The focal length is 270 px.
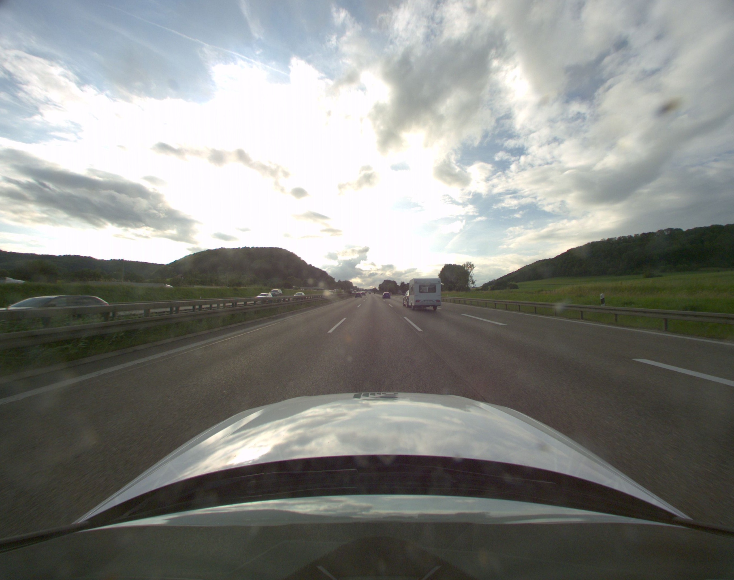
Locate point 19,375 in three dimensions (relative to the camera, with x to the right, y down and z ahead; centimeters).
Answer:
(-653, 160, 509)

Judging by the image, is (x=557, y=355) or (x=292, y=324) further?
(x=292, y=324)

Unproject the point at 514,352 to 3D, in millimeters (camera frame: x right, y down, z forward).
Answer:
(3453, 1529, 6659)

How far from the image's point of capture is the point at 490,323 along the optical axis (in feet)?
40.7

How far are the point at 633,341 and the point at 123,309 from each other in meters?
14.5

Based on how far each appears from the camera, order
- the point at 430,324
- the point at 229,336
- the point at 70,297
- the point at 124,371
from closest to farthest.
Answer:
the point at 124,371, the point at 229,336, the point at 430,324, the point at 70,297

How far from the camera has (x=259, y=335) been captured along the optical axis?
10.1 meters

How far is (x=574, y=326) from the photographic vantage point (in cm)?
1126

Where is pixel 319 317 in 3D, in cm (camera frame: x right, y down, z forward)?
(-333, 177, 1722)

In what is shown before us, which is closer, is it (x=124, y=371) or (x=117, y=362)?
(x=124, y=371)

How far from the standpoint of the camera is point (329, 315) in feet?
59.7

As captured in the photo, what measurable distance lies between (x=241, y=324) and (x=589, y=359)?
1337 centimetres

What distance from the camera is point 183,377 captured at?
5.05 m

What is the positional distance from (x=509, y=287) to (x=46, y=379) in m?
66.3

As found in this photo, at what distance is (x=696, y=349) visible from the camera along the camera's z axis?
22.1ft

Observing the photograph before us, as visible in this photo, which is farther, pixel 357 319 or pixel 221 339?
pixel 357 319

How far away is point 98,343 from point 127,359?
1438 mm

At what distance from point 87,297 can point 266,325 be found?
26950 millimetres

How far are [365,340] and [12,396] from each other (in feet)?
22.6

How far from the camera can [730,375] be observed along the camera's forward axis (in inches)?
185

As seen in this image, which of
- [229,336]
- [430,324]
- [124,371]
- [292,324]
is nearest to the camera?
[124,371]

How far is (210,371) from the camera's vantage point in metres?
5.47

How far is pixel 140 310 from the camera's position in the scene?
8985mm
